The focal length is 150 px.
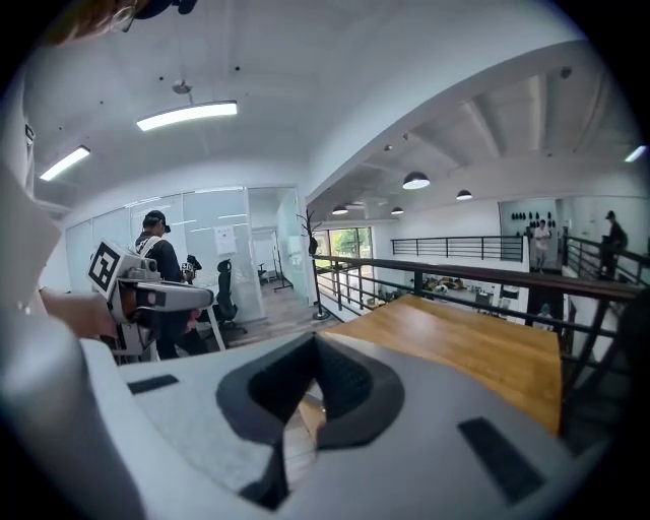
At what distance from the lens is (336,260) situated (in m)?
2.35

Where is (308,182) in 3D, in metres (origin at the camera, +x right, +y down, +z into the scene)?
(-0.204, -1.461, 2.711)

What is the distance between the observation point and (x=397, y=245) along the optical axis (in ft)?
26.77

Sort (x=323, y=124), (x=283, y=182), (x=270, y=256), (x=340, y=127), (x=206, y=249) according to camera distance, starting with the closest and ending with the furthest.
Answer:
(x=340, y=127), (x=323, y=124), (x=206, y=249), (x=283, y=182), (x=270, y=256)

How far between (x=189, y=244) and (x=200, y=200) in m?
0.74

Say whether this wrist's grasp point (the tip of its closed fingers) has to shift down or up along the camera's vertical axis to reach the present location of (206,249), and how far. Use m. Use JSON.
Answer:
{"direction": "up", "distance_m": 0.227}

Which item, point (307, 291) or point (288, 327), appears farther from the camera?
point (307, 291)

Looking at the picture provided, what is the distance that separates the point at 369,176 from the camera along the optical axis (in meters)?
5.07

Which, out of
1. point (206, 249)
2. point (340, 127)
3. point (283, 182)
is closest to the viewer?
point (340, 127)

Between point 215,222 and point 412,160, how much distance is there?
570.2cm

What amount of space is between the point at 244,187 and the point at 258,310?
2202 millimetres

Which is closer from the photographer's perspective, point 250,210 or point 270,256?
point 250,210

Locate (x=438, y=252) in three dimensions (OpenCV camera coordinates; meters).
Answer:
(5.551, -0.354, 6.137)

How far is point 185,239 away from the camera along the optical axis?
2033 mm

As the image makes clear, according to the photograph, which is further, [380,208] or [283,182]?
[380,208]

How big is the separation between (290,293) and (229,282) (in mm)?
2039

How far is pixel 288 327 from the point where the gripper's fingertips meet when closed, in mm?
2470

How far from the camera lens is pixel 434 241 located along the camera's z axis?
6245 millimetres

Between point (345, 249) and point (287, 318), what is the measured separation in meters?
5.51

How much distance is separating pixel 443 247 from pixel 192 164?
881.7 cm

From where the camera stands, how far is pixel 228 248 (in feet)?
7.69

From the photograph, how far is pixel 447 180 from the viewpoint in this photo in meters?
4.79

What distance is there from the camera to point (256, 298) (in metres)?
2.61

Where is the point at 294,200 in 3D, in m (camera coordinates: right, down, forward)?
(-0.486, -1.150, 2.850)

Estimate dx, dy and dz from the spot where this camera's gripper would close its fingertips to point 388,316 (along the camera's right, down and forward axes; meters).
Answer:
(0.423, 0.286, 0.743)

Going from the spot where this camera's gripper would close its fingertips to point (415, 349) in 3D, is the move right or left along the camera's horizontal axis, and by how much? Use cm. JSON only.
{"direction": "right", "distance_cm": 42.0}

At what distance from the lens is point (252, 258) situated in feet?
8.33
